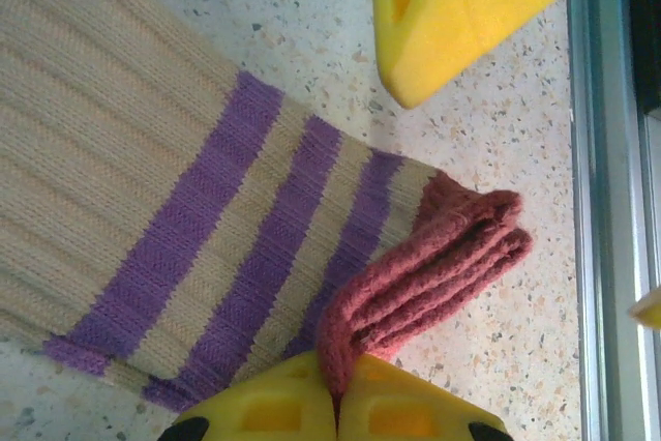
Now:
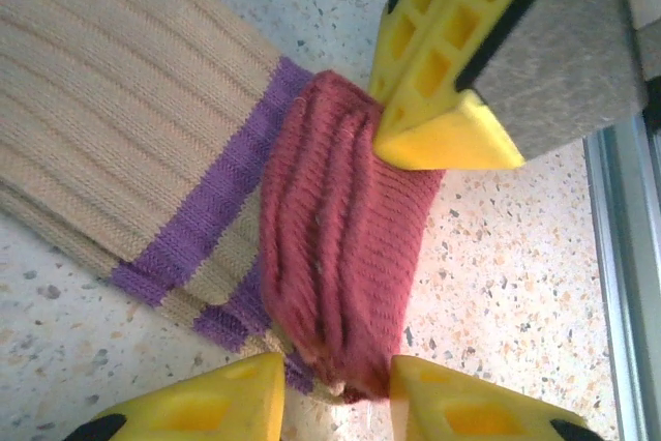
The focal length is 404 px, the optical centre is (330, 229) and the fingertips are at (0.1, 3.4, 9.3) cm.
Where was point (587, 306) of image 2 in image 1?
[561, 309]
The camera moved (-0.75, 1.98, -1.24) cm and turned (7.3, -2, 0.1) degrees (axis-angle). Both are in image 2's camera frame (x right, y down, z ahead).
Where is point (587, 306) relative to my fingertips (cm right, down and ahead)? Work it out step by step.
Same point in image 1: (561, 309)
Lens distortion: small
Without the rotation = (561, 309) rotated by (-7.3, 2, -0.1) degrees = (589, 366)
Parallax in y = 366 − 306 = 60 px
Pixels from centre = 366 − 229 = 137 px
Depth = (focal length × move down − pixels from centre × move ahead) ÷ parallax = (404 × 1.98 − 137 × (-1.24)) ÷ 60 = (799.92 − (-169.88)) ÷ 60 = 969.8 ÷ 60 = 16.2 cm
Right of the camera = (x − centre x) × depth ÷ focal length = (587 − 330) × 16.2 ÷ 404 = 10.3 cm
Down from the camera = (y − centre y) × depth ÷ focal length = (306 − 229) × 16.2 ÷ 404 = 3.1 cm
Offset = (right, down, depth) − fingertips = (10.3, 3.1, 16.2) − (0.1, 3.4, 9.3) = (10.2, -0.3, 6.9) cm
Would the fingertips close on that exact spot? no
